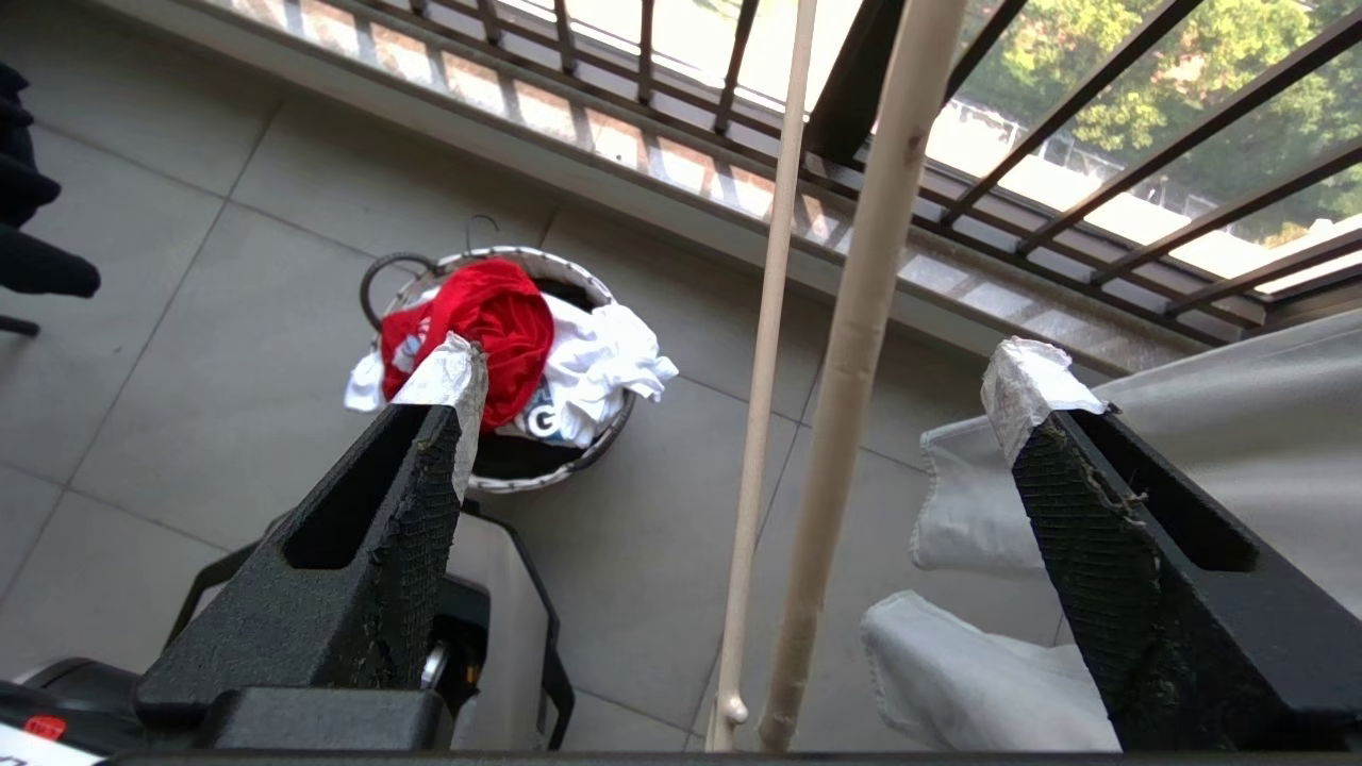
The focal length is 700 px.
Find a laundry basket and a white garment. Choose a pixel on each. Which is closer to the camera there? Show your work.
Laundry basket: pixel (565, 280), depth: about 104.3 cm
White garment: pixel (608, 363), depth: about 93.5 cm
Comparison: 93.5 < 104.3
Answer: white garment
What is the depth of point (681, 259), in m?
1.327
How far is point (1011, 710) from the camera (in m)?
0.548
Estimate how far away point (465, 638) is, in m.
1.032
